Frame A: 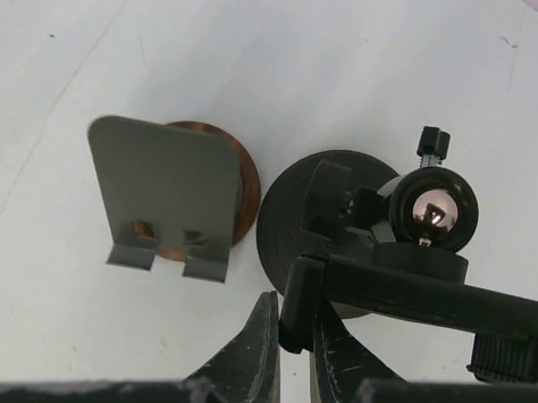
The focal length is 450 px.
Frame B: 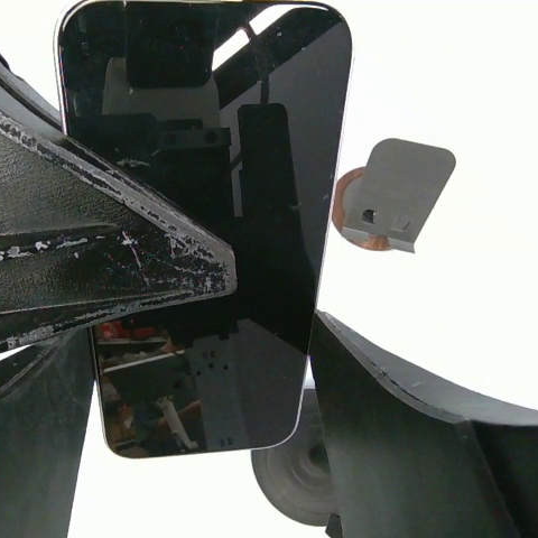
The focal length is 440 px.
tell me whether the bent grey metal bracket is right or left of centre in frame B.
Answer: Right
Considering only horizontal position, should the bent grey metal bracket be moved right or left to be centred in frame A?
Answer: Right
